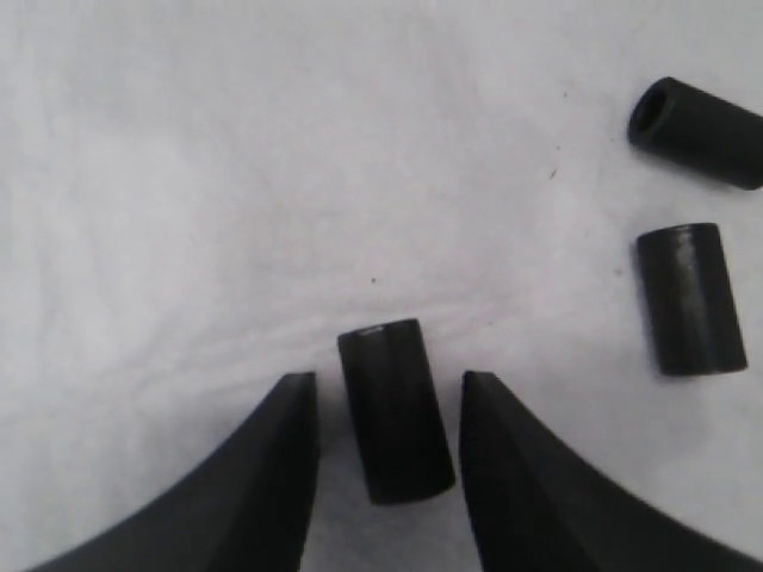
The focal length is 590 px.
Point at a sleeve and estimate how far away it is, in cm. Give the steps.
Location: (396, 429)
Endpoints: (376, 325), (415, 501)
Apparent size = √((415 − 376)² + (501 − 325)²) = 180 px
Physical size ≈ 3.2 cm
Distance from the camera = focal length × physical size ÷ apparent size = 590 × 3.2 ÷ 180 = 10.5 cm
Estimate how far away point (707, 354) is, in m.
0.124
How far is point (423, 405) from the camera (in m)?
0.110
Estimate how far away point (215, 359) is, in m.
0.114
